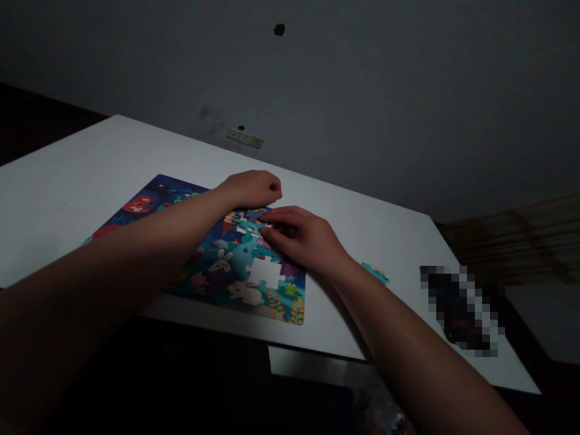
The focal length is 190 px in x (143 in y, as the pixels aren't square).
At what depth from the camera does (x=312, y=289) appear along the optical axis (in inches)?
11.98

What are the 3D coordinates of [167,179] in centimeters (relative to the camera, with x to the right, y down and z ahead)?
(-21.8, -9.0, 29.1)

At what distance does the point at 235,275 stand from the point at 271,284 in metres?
0.056

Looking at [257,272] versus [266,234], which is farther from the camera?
[266,234]

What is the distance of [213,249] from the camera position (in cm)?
25.8

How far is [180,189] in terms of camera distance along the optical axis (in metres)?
0.293

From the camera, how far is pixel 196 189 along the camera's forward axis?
1.020 feet

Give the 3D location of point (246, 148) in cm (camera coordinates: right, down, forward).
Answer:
(-29.6, -63.3, 125.0)

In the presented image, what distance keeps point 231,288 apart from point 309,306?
0.117 meters

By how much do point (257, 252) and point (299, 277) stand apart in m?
0.080

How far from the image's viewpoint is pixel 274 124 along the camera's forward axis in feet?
3.824

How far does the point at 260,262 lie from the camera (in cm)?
28.5

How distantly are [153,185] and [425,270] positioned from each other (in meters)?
0.624

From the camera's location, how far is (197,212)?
0.698 feet

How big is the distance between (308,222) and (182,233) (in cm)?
16.7

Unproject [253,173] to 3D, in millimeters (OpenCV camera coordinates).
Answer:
(-62, -100, 317)

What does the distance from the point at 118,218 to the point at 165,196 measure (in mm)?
83

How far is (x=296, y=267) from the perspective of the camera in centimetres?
31.2

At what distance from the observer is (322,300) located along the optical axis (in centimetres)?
30.2
